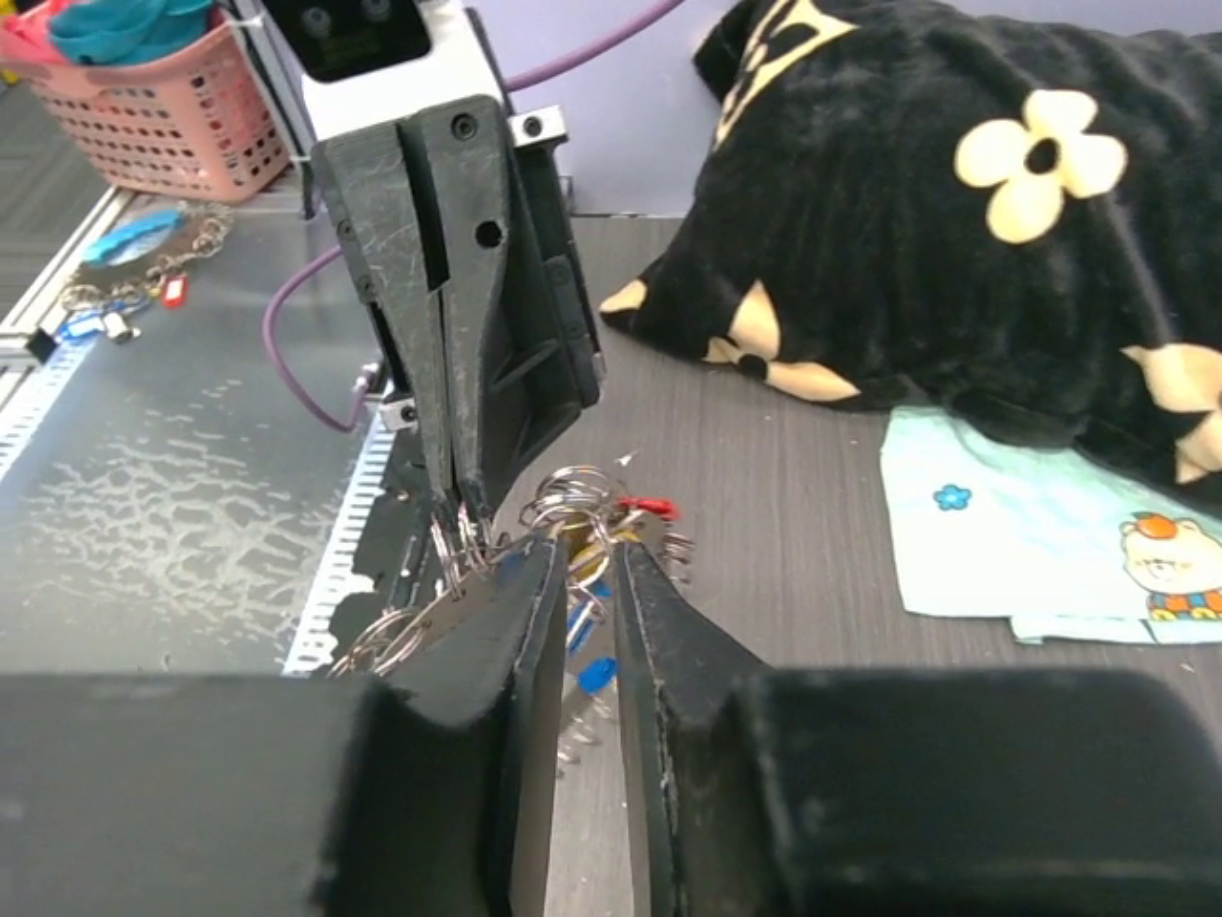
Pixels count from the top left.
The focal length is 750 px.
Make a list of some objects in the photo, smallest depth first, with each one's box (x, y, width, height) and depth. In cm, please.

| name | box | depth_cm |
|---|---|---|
| black floral pillow | [601, 0, 621, 512] | 49.9 |
| white cartoon cloth | [882, 409, 340, 235] | 54.0 |
| pink plastic basket | [0, 19, 288, 185] | 79.5 |
| teal plastic item | [82, 208, 103, 59] | 85.6 |

